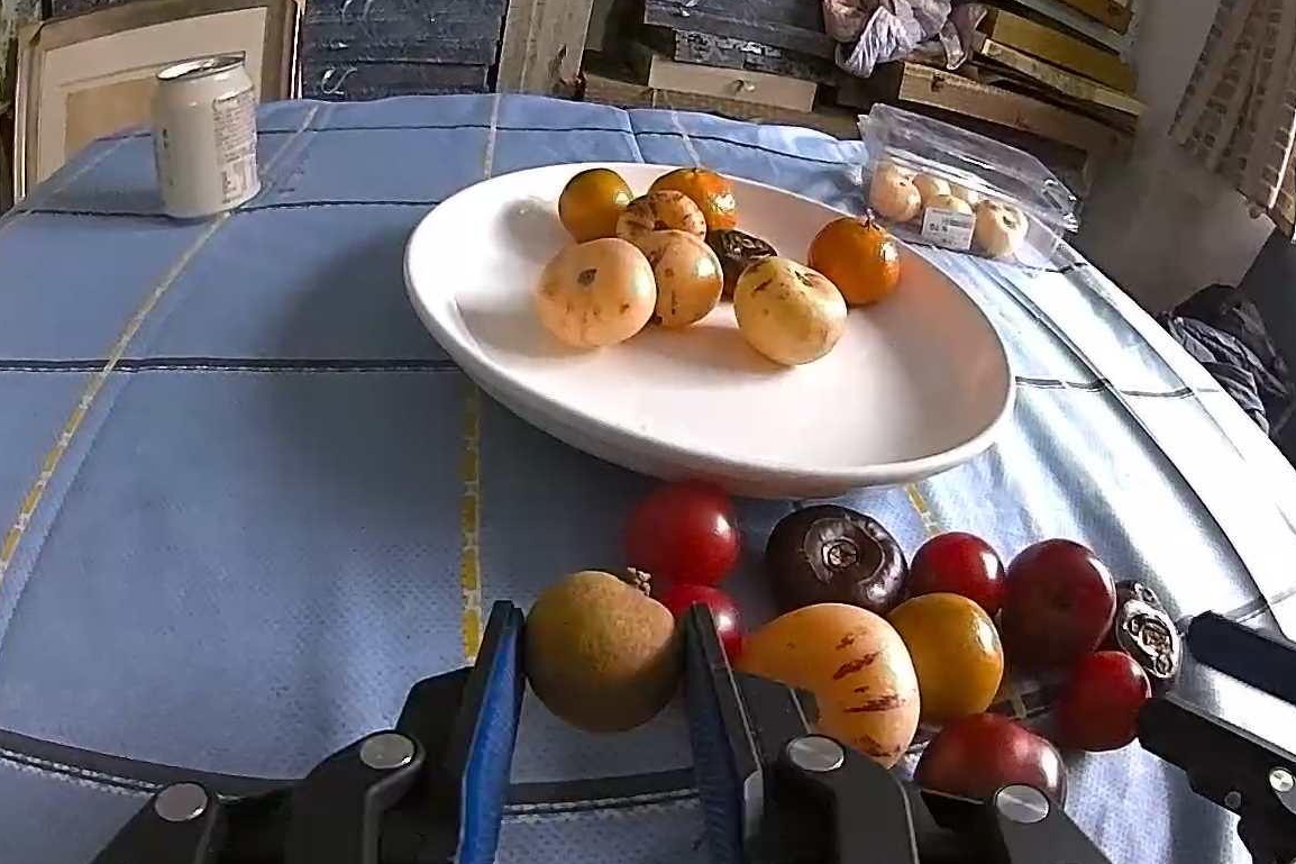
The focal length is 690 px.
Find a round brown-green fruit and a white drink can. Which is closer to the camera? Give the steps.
Round brown-green fruit: at (600, 651), depth ≈ 11.0 cm
White drink can: at (208, 146), depth ≈ 31.1 cm
Compare the depths: 11.0 < 31.1
Answer: round brown-green fruit
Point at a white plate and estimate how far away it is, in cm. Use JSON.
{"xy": [712, 457], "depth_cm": 18.0}
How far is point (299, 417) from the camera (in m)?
0.23
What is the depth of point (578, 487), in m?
0.22
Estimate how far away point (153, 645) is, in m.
0.15
